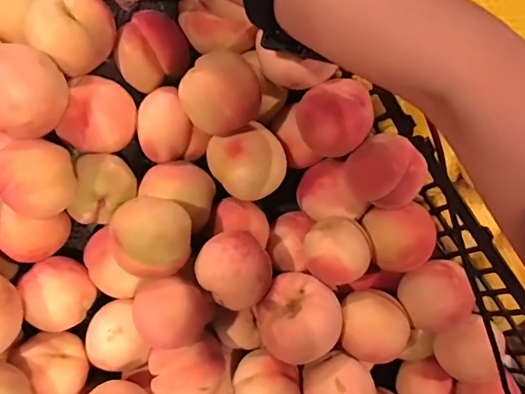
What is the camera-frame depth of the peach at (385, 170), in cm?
42.5
